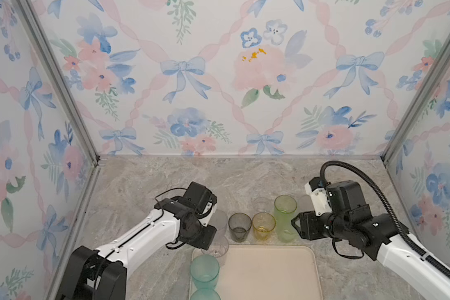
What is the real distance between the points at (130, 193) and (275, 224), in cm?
54.1
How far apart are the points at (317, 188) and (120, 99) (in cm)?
75.1
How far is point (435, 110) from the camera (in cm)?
101.9
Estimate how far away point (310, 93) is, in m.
1.072
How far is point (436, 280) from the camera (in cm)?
47.5
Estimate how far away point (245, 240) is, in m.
0.999
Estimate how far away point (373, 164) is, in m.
1.235
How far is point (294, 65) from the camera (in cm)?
99.7
